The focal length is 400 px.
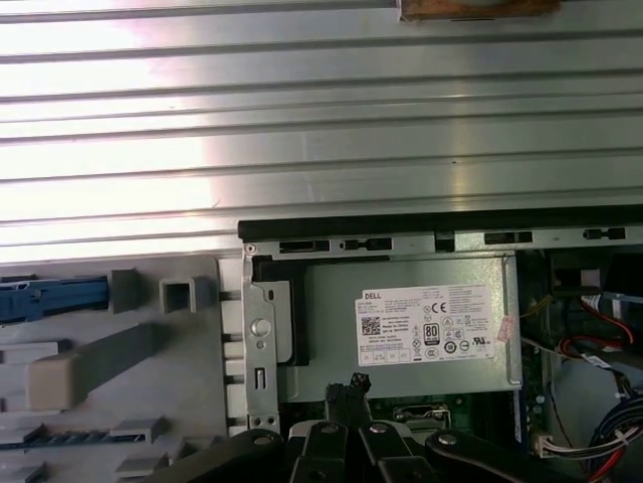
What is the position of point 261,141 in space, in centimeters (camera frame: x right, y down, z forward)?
(-5.8, -10.1, 38.3)

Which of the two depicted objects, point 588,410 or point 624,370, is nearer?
point 624,370

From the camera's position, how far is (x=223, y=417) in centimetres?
36.8

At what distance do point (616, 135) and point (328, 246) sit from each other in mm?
355

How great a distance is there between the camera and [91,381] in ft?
0.839

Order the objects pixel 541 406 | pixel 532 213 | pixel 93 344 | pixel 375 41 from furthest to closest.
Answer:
pixel 375 41 → pixel 541 406 → pixel 93 344 → pixel 532 213

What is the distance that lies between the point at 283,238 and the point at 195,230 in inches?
7.67

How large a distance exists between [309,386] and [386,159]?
9.47 inches

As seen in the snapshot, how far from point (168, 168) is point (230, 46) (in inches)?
5.23

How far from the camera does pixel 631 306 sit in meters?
0.372

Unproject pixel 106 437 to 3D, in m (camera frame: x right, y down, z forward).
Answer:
(-0.189, 0.168, 0.346)

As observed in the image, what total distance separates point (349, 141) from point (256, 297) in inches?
8.90

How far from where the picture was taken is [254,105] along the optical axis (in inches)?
15.09

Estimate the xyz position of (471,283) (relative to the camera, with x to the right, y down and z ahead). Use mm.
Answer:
(85, 21, 224)

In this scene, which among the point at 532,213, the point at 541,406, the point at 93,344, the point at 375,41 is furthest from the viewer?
the point at 375,41

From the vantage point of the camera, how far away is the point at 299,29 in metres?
0.385

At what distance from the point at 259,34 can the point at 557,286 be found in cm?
33.9

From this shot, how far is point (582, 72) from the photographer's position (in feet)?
1.281

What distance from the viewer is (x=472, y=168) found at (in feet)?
1.266

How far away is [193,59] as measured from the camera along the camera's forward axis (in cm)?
38.3

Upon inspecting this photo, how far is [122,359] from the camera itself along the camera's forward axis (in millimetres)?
306

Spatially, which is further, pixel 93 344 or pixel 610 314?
pixel 610 314

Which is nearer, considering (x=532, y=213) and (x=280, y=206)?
(x=532, y=213)
